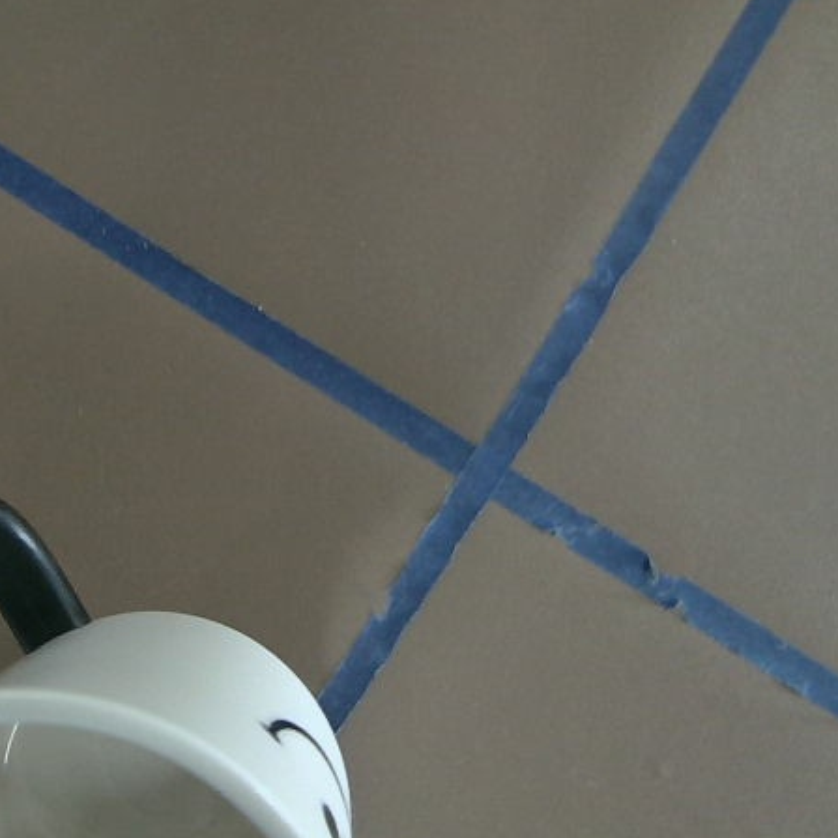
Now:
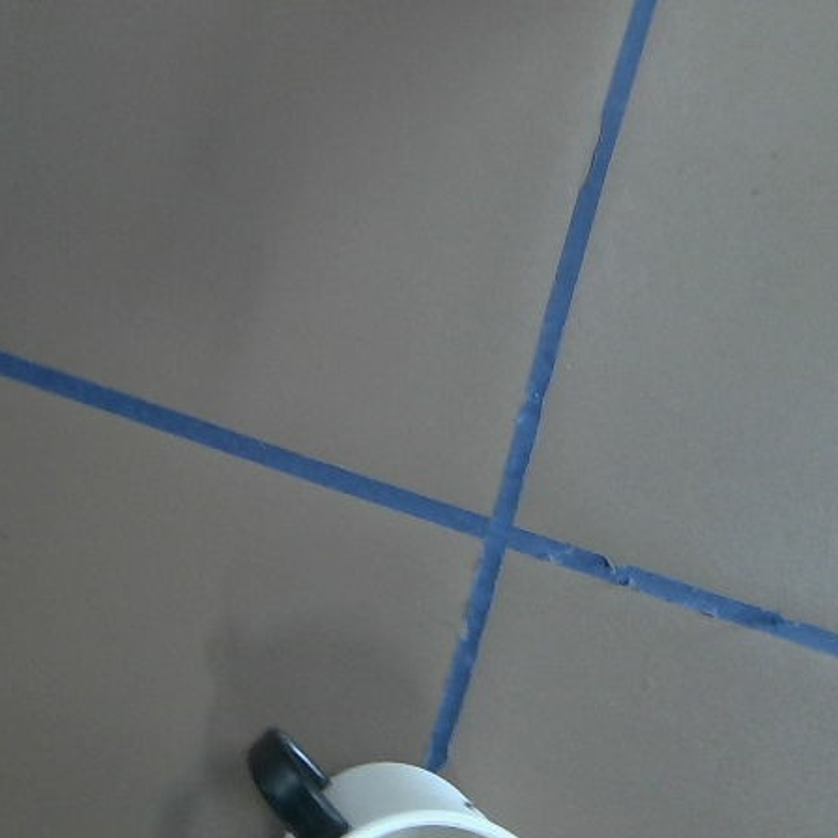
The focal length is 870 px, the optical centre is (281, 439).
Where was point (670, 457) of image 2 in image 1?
[803, 422]
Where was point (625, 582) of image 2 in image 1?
[670, 604]
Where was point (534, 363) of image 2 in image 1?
[617, 216]
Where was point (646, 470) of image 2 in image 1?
[756, 433]
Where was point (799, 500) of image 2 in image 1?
out of view
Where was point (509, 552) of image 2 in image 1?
[492, 507]
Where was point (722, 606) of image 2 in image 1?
[821, 683]
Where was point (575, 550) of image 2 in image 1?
[600, 532]
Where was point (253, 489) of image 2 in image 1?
[113, 307]
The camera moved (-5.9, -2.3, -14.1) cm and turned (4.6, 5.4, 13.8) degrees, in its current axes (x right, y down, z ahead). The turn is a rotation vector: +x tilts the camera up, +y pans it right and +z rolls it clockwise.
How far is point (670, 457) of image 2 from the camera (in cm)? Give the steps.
Same point in image 1: (803, 422)
Lens distortion: small
With the camera's turn undone = (803, 422) rotated by (-4.6, -5.4, -13.8) degrees = (686, 382)
Parallax in y = 382 - 457 = -75 px
Pixels from centre = 382 - 439 = -57 px
Depth = (focal length * move down - pixels from centre * move ahead) / parallax = (870 * (-2.3) - (-57) * (-14.1)) / (-75) = (-2001 - 803.7) / (-75) = -2804.7 / (-75) = 37.4 cm
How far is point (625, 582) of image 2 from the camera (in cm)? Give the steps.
Same point in image 1: (670, 604)
Lens distortion: small
With the camera's turn undone = (670, 604) rotated by (-4.6, -5.4, -13.8) degrees = (616, 583)
Parallax in x = 616 - 625 = -9 px, too small to triangulate
Estimated depth ≈ 37.1 cm
